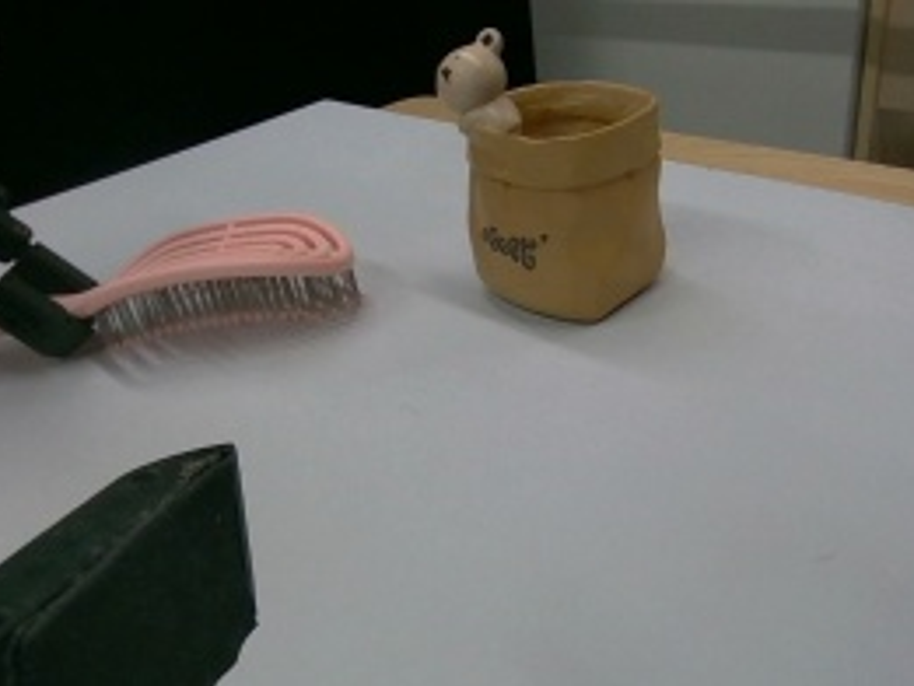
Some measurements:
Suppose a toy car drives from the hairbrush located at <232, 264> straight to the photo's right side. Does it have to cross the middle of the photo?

Yes

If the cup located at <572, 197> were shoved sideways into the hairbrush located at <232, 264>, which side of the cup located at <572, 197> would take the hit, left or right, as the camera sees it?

Left

